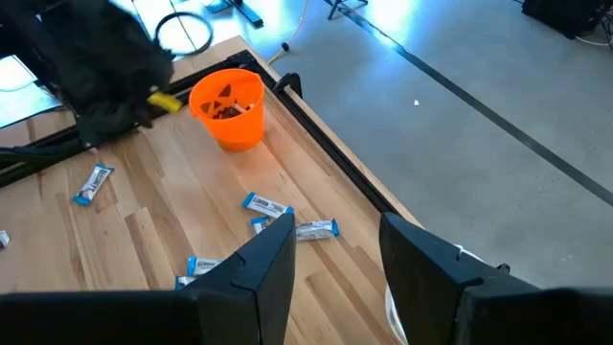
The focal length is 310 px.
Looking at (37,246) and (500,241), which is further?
(500,241)

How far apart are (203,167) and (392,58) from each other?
189.2cm

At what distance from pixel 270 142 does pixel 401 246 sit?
616mm

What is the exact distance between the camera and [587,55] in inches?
83.45

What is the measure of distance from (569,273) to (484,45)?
64.16 inches

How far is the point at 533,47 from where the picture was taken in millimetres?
2193

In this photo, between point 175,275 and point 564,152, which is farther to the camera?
point 564,152

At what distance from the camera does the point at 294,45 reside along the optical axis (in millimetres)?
2319

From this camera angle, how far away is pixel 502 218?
1483mm

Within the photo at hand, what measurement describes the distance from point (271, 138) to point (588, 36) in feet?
8.899

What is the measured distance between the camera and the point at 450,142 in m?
1.754

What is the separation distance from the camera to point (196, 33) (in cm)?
248.3

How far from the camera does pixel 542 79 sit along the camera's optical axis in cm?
200.9

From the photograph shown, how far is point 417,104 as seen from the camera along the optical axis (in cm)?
192.7

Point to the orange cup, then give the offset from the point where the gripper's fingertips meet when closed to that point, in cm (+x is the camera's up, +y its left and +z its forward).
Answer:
[228, 105], offset (16.7, 20.0, 58.7)

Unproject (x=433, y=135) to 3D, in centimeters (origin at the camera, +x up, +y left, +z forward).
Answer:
(21.1, -69.3, 178.5)

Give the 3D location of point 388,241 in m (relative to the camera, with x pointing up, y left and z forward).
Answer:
(-0.021, -0.023, 0.095)

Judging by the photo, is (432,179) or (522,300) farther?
(432,179)
